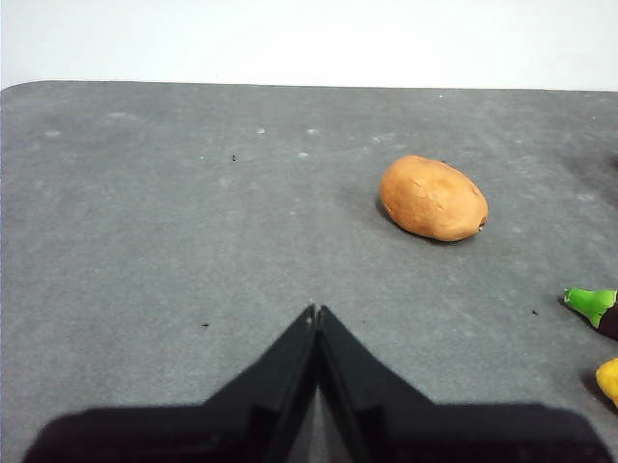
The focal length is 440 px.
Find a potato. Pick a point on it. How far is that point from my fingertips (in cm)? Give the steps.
Where the fingertips would meet: at (316, 320), depth ≈ 13.3 cm
Potato: at (434, 198), depth ≈ 33.7 cm
Ahead = object depth - fingertip depth = 33.7 - 13.3 = 20.4 cm
Right of the fingertips ≈ 9.0 cm
Down from the fingertips ≈ -5.3 cm
Total distance = √(ahead² + right² + down²) = √(20.4² + 9.0² + (-5.3)²) = 22.9 cm
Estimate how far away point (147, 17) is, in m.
0.636
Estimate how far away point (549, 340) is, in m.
0.278
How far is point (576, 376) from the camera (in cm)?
25.5
